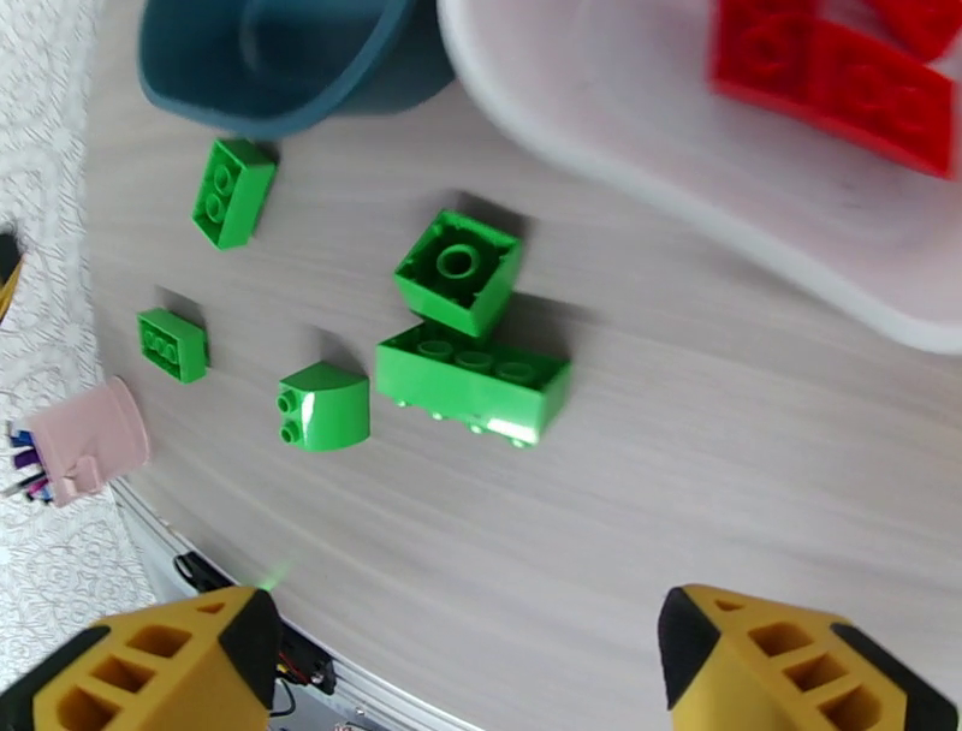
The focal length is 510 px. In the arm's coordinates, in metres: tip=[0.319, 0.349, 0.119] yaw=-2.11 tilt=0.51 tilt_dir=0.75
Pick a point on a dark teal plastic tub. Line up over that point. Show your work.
Dark teal plastic tub: pixel (259, 70)
Spot straight below the gripper: (620, 420)
Gap right in the picture ≈ -0.166 m
Gap up in the picture ≈ 0.148 m
Picture right, in the arm's axes = (cos(yaw), sin(yaw)) = (cos(-2.11), sin(-2.11)) = (-0.513, -0.858)
Picture up, in the arm's axes = (-sin(yaw), cos(yaw)) = (0.858, -0.513)
Move = gap right · picture right + gap up · picture up = -0.166 · (-0.513, -0.858) + 0.148 · (0.858, -0.513) = (0.212, 0.067) m
Target = tip + move = (0.319, 0.349) + (0.212, 0.067) = (0.531, 0.416) m
Length of the move = √(0.212² + 0.067²) = 0.222 m
Lined up to begin with (within 0.02 m)? 0.222 ≥ 0.02, so no
